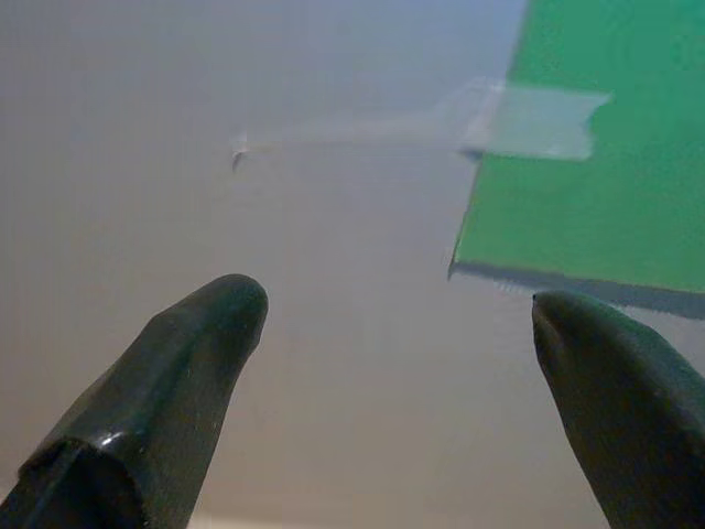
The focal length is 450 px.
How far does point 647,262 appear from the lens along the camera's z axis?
1.227 ft

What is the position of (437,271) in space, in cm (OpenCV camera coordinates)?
(7.2, 0.7, 39.5)

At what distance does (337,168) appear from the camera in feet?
1.132

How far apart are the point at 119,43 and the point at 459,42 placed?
8.90 inches

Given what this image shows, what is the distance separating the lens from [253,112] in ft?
1.061

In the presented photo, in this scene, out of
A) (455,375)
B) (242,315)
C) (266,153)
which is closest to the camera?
(242,315)

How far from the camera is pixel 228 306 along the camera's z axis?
8.6 cm

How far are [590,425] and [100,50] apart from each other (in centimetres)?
35.5

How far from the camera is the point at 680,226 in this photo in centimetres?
35.3

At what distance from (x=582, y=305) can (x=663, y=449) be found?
31mm

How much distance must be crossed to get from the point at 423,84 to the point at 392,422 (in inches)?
15.09

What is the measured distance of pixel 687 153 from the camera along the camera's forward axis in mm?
321

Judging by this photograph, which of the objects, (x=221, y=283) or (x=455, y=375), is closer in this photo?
(x=221, y=283)

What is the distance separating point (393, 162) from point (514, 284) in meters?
0.158

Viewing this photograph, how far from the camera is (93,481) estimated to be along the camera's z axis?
55mm

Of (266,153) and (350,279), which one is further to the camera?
(350,279)

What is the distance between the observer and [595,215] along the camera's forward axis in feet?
1.155

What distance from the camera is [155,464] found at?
61 millimetres

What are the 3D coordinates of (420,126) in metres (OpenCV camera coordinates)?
(0.046, -0.099, 0.322)

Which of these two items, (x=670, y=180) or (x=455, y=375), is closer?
(x=670, y=180)

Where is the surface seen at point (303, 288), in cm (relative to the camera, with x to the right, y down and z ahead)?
(-4.9, 2.3, 41.6)

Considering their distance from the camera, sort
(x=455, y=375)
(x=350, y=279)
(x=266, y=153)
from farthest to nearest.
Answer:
1. (x=455, y=375)
2. (x=350, y=279)
3. (x=266, y=153)

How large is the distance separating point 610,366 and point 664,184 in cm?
33.2
